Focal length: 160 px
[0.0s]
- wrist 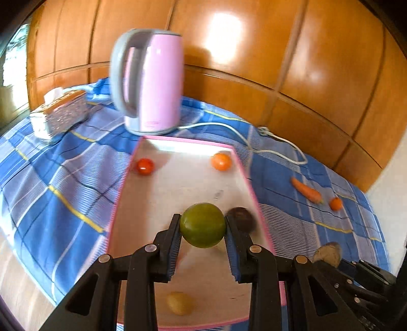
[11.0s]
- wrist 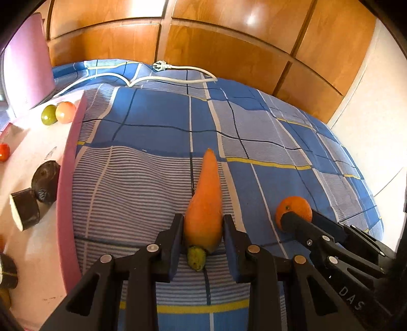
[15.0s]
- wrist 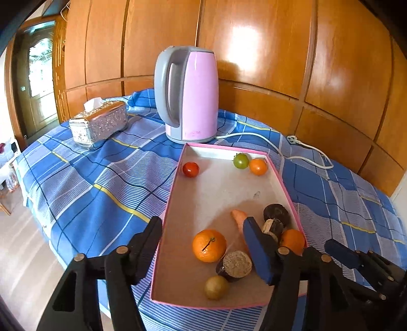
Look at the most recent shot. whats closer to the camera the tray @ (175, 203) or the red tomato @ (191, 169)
tray

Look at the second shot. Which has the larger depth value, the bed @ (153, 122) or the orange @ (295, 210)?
bed

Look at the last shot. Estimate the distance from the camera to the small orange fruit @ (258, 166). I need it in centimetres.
30.4

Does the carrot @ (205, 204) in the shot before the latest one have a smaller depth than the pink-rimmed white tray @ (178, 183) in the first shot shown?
yes

